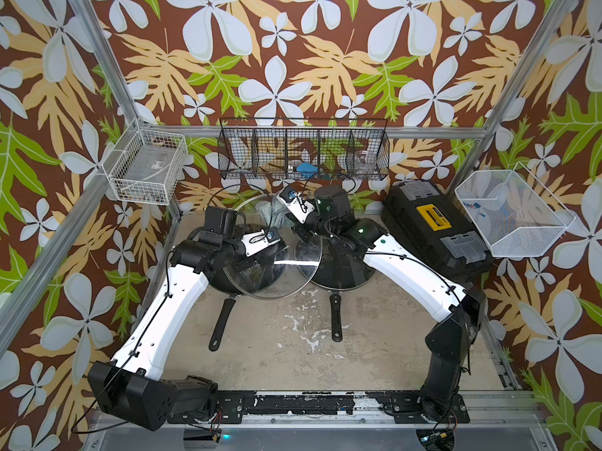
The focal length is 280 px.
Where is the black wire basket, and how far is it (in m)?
(339, 149), 0.989 m
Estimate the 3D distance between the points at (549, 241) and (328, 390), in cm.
70.8
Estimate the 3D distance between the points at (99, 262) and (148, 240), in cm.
27.8
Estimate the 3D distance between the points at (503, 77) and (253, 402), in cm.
120.8
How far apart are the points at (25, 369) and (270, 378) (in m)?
0.554
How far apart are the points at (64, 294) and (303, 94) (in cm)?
85.0
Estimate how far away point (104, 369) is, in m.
0.393
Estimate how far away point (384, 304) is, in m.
0.951
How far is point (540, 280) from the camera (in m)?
0.749
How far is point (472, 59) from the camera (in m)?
0.800
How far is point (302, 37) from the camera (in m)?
0.748
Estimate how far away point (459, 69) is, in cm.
82.1
